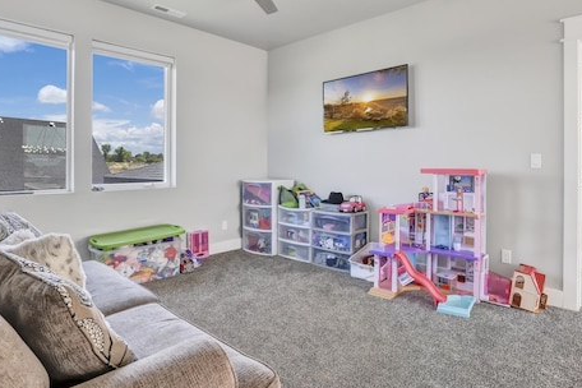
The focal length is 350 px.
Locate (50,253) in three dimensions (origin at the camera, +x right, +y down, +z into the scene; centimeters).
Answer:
(-92, 22, 143)

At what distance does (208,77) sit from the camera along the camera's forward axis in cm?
424

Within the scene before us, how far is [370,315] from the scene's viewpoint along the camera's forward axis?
263 cm

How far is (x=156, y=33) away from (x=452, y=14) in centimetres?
301

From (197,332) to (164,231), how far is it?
7.99 ft

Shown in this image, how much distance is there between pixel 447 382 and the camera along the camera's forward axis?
183 centimetres

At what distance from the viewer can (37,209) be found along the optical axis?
10.6ft

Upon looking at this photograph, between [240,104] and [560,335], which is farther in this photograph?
[240,104]

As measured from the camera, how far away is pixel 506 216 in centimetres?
292

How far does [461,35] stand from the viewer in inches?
119

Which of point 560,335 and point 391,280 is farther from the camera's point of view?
point 391,280

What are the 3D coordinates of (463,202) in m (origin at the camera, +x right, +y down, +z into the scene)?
(1.45, 0.06, 2.90)

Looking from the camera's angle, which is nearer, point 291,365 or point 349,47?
point 291,365

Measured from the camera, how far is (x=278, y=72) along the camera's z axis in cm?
466

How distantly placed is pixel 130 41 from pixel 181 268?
238 centimetres

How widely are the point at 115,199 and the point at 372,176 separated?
104 inches

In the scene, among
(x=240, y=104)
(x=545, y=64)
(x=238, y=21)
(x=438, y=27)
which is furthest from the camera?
(x=240, y=104)

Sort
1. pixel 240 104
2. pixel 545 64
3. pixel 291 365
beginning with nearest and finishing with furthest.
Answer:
pixel 291 365 < pixel 545 64 < pixel 240 104

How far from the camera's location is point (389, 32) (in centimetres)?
351

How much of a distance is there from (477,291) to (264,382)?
2335 millimetres

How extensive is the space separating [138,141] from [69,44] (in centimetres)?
109

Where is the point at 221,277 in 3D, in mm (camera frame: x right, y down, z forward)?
(-664, 798, 3542)

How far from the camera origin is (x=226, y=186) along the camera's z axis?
4.52 metres
